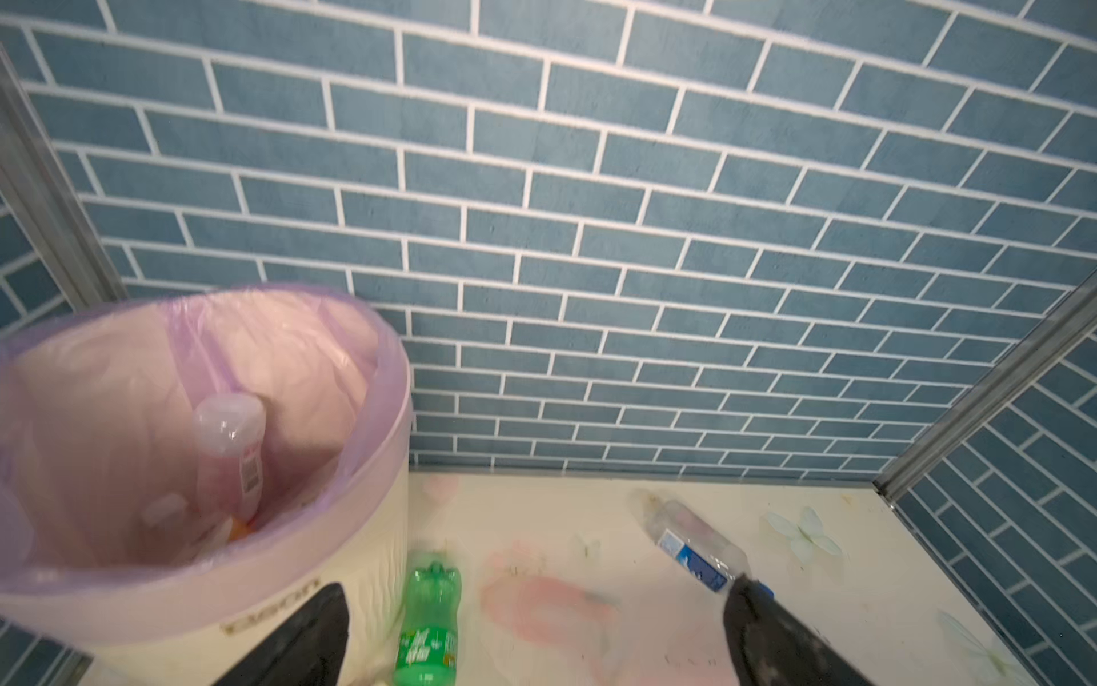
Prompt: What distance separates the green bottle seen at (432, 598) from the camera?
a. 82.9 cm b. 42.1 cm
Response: b

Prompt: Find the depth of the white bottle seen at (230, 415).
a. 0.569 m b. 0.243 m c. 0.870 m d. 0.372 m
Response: d

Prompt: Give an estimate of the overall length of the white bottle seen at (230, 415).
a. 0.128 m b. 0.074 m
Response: a

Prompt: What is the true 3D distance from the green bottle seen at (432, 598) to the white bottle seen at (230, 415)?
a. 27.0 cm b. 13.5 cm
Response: a

